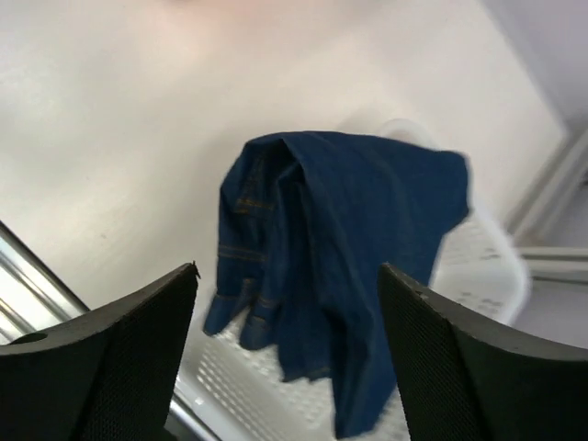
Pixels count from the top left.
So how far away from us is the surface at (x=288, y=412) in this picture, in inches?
It's roughly 16.4 in from the lens.
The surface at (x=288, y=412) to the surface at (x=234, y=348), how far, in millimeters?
Roughly 100 mm in a straight line.
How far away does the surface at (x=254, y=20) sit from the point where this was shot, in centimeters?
It's 44.2 cm away.
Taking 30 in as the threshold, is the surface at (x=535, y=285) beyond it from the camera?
No.
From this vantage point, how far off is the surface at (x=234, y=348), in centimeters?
Approximately 40.4 cm.
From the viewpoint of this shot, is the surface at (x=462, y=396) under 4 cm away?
No.
